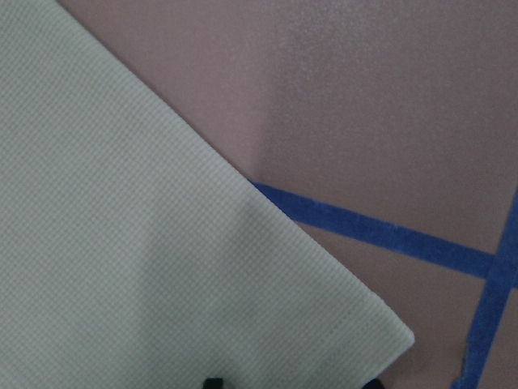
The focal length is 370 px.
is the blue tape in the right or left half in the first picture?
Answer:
Right.
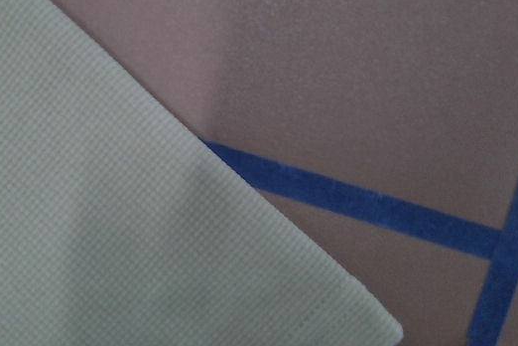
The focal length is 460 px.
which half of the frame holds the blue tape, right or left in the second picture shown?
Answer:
Right.
